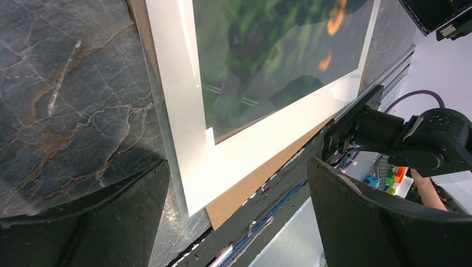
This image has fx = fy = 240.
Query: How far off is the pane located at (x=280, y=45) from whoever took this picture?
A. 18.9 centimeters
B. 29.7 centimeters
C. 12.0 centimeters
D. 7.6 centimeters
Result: A. 18.9 centimeters
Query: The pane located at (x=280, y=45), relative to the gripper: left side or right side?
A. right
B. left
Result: A. right
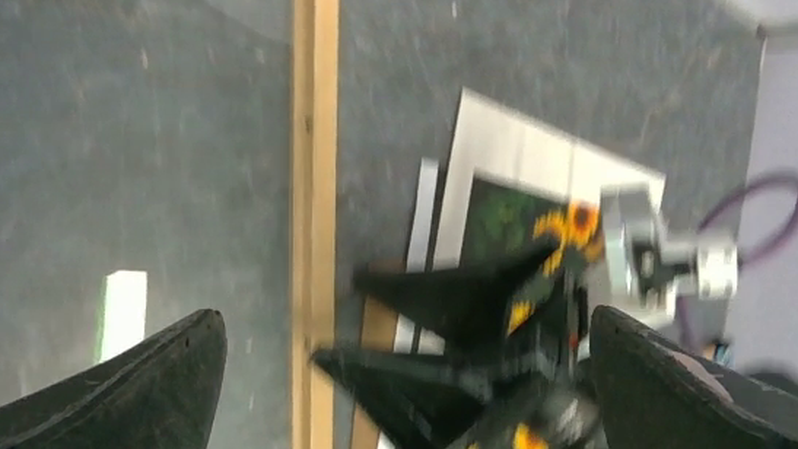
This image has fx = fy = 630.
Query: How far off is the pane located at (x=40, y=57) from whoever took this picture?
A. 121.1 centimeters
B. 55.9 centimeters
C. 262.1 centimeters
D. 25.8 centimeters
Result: D. 25.8 centimeters
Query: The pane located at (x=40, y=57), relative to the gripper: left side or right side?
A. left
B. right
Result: A. left
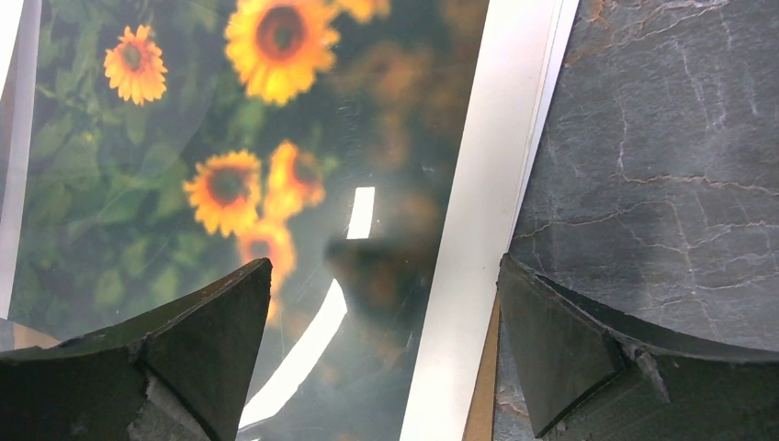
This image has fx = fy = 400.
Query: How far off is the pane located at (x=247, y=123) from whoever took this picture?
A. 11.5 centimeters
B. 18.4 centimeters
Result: B. 18.4 centimeters
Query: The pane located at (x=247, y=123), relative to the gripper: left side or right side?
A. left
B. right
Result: A. left
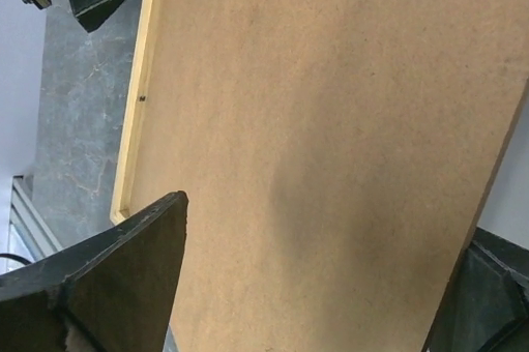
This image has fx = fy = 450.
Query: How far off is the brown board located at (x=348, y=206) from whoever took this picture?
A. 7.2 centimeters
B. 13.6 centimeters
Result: B. 13.6 centimeters
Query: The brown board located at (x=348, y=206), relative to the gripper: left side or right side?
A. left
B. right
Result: B. right
